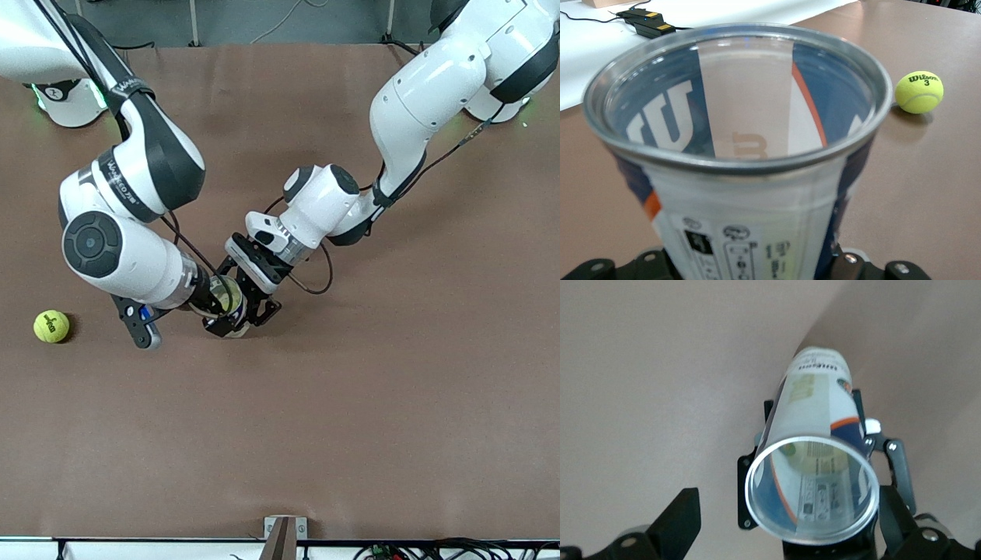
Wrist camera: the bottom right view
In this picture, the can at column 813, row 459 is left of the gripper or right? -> Right.
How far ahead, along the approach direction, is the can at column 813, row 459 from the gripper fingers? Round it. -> Roughly 8 centimetres.
